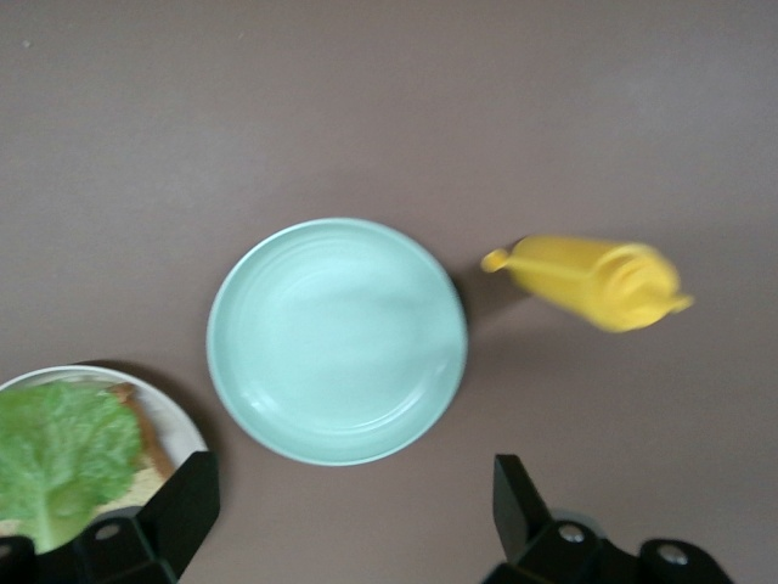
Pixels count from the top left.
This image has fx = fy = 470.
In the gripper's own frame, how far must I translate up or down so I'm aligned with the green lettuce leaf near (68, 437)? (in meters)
The TCP, moving up or down in the gripper's own frame to center on the green lettuce leaf near (68, 437), needs to go 0.070 m down.
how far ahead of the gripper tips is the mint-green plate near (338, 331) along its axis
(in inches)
Around 8.8 in to go.
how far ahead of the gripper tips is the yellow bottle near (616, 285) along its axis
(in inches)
Around 3.4 in to go.
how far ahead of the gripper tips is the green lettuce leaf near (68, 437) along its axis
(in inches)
Around 7.2 in to go.
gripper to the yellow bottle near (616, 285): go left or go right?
Right!
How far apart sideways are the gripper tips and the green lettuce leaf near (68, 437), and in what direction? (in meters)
0.232 m to the left to line up with the green lettuce leaf near (68, 437).
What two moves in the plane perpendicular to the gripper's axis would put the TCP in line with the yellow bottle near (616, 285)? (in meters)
The alignment correction needed for the yellow bottle near (616, 285) in the gripper's frame is 0.129 m to the right and 0.054 m up.
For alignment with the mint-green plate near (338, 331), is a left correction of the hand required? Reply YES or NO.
YES
